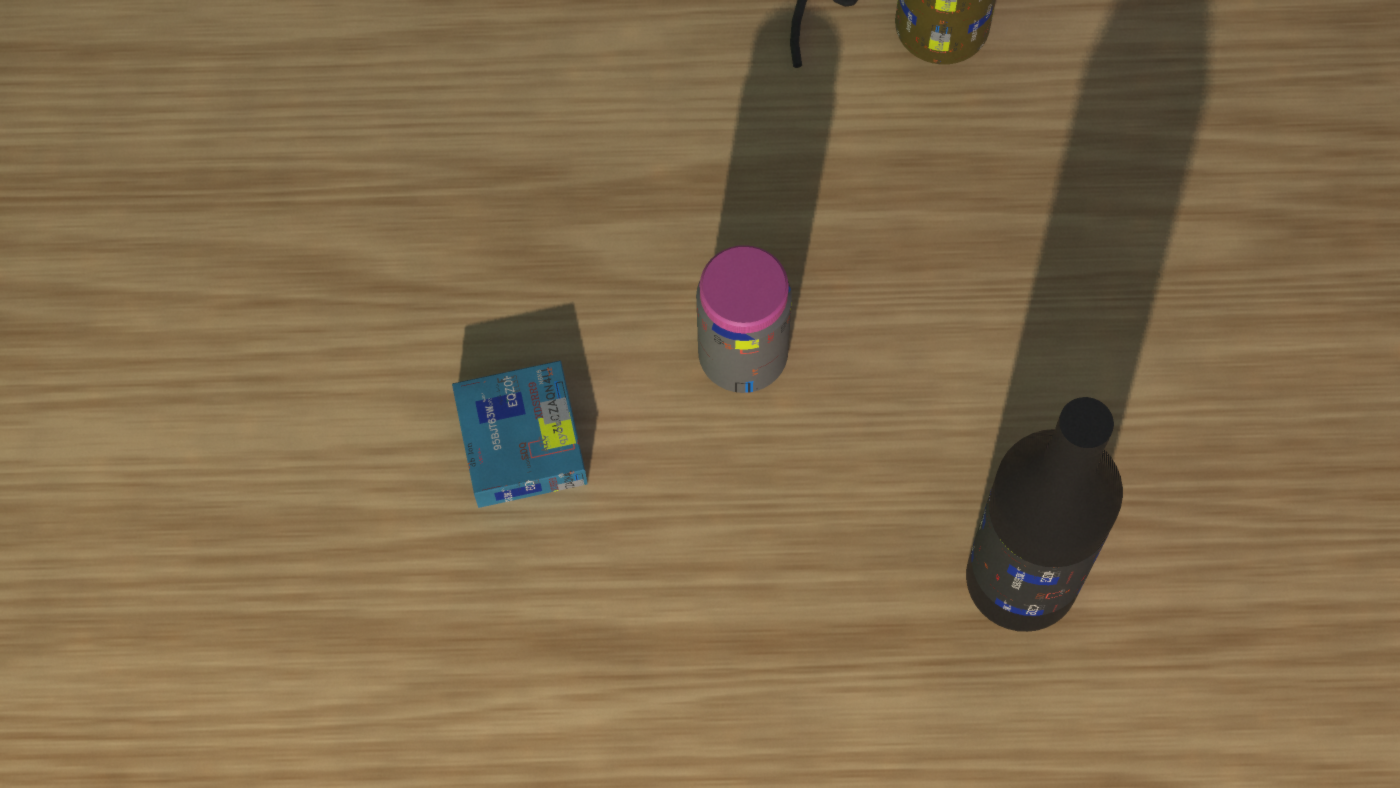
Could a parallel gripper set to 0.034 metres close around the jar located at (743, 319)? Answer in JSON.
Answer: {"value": false}
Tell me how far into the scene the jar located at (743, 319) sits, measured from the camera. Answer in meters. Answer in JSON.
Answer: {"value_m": 1.5}
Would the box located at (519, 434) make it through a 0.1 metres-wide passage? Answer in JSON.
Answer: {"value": true}
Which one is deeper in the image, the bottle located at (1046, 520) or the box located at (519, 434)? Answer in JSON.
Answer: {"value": "box"}
